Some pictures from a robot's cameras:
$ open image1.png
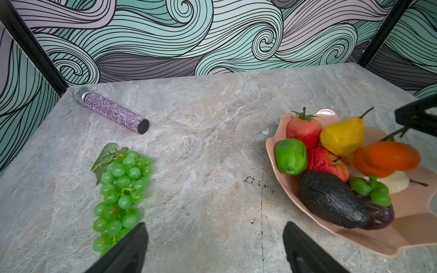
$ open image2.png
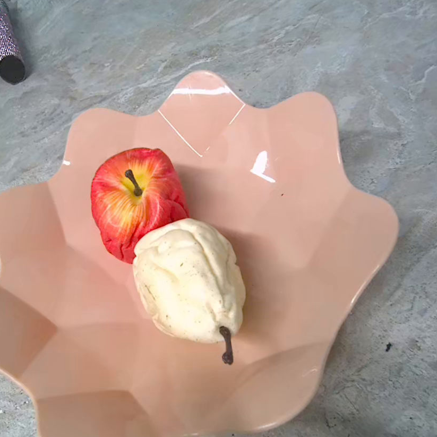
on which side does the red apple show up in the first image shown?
right
